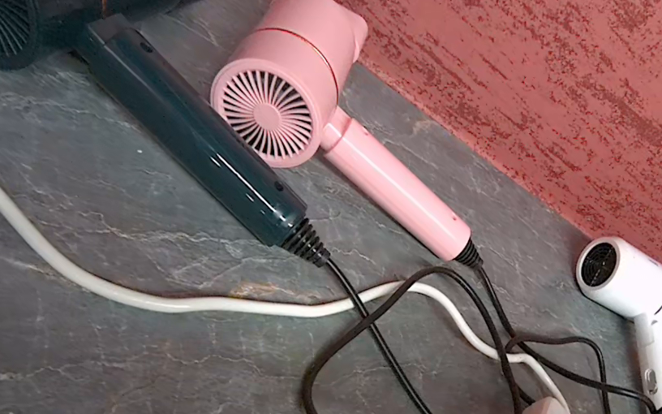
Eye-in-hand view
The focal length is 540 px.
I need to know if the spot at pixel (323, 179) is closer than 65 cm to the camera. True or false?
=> True
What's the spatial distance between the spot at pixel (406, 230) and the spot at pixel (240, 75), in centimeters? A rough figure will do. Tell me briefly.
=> roughly 15 cm
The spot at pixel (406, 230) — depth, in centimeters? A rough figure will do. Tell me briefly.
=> 41 cm, roughly.
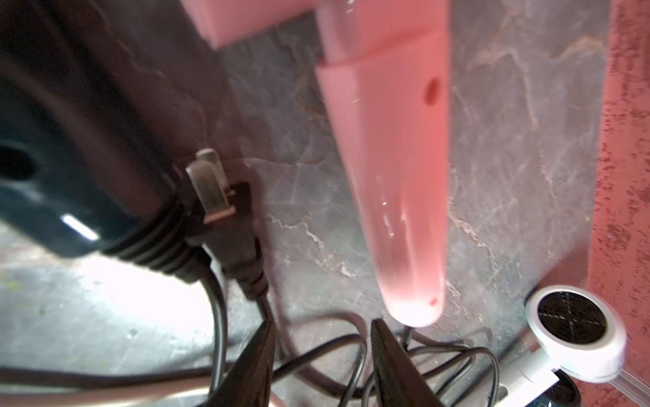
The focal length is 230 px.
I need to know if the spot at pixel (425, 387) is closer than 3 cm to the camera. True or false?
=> False
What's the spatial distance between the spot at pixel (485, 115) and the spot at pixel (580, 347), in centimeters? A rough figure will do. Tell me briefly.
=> roughly 23 cm
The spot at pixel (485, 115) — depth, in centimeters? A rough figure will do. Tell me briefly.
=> 12 cm, roughly.
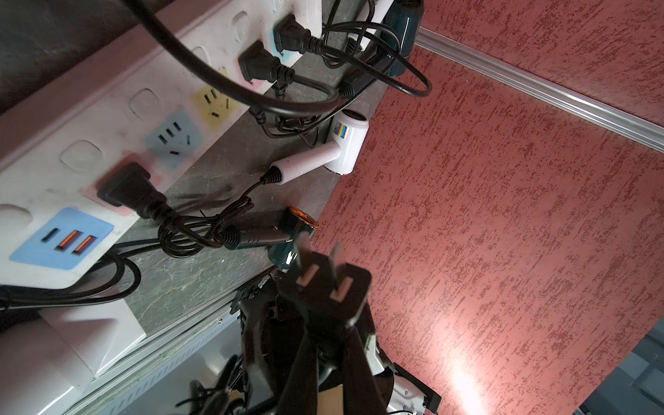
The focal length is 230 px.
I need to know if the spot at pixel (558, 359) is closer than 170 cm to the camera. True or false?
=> True
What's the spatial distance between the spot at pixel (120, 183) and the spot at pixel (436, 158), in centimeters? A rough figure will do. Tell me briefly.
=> roughly 78 cm
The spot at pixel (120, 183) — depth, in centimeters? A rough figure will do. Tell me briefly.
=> 14 cm, roughly.
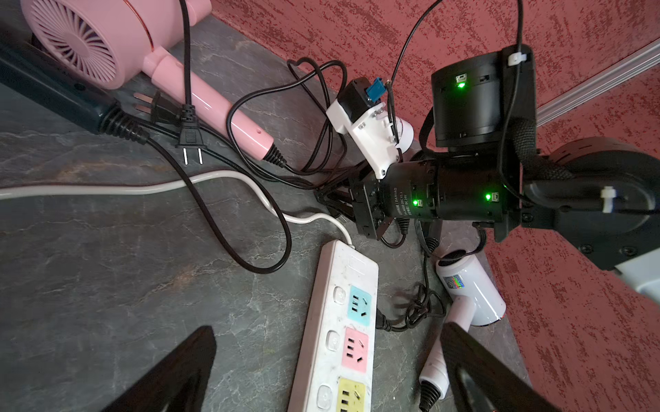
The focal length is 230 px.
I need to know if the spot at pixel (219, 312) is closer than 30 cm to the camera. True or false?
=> True
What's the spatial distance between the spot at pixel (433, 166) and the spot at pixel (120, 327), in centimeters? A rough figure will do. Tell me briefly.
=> roughly 28 cm
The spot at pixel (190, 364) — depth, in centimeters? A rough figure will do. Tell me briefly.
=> 8 cm, roughly.
